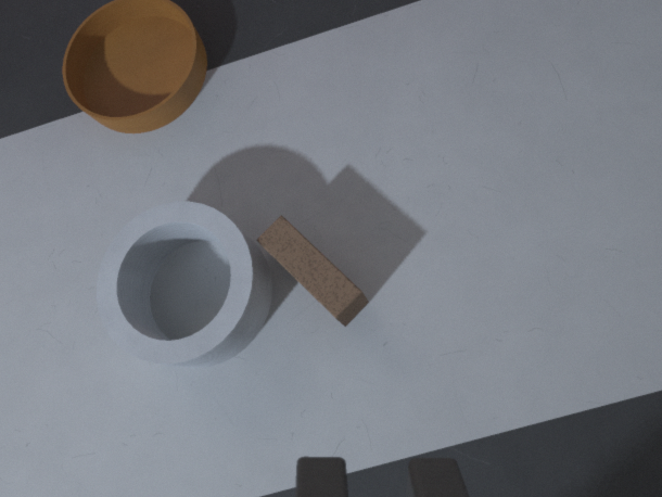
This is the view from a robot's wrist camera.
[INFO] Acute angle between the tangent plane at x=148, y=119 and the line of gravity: 1 deg
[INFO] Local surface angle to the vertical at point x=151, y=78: 90 deg
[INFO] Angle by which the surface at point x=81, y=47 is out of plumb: 2 deg
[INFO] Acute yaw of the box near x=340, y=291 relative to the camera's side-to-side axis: 45 deg
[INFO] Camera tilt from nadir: 17 deg
